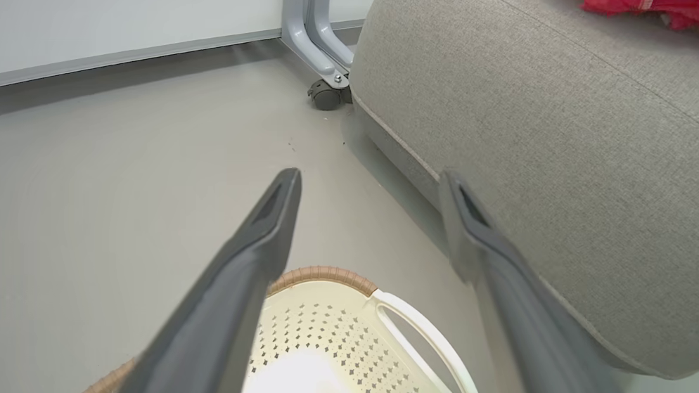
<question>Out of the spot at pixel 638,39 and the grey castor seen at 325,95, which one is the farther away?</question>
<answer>Farther: the grey castor seen at 325,95</answer>
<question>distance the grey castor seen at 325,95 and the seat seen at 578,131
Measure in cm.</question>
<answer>Close to 44.9 cm.</answer>
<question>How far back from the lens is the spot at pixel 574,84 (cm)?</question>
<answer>Somewhere near 28.7 cm.</answer>
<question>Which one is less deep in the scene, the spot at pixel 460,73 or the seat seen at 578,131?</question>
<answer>Should be the seat seen at 578,131.</answer>
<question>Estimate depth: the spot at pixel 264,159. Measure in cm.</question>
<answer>That's 55.1 cm.</answer>
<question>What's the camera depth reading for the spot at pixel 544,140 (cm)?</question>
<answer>Around 31.4 cm.</answer>
